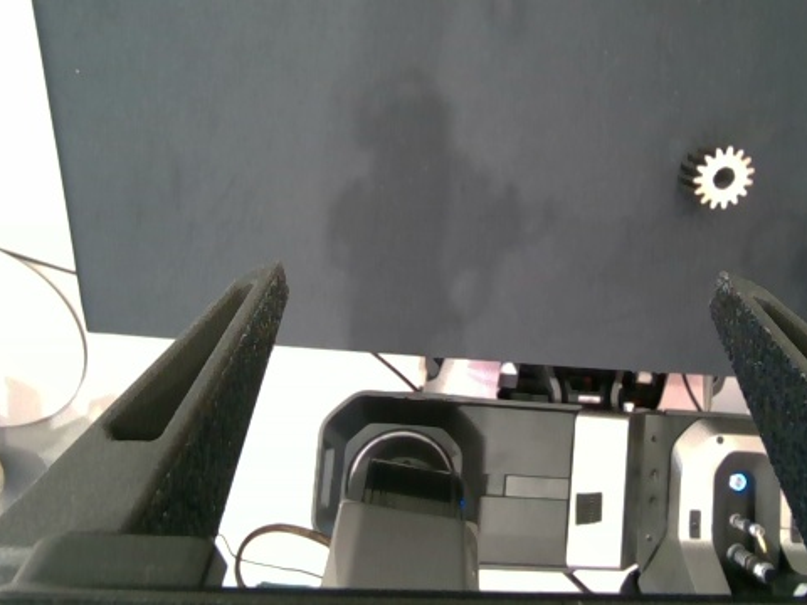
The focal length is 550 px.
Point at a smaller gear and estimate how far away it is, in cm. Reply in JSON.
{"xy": [717, 170], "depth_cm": 36.8}
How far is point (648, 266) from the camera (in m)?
0.416
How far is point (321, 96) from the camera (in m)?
0.360
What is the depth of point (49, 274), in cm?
120.2
